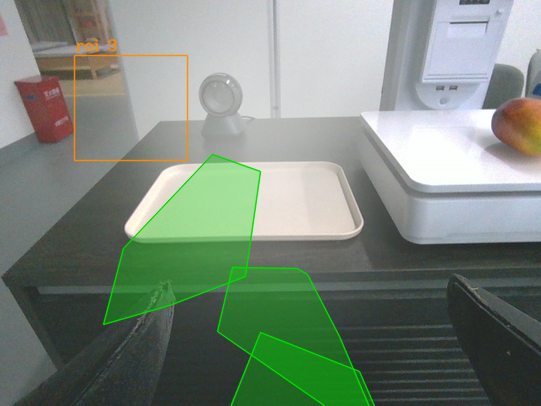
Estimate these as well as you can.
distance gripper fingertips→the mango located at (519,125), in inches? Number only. 16.1
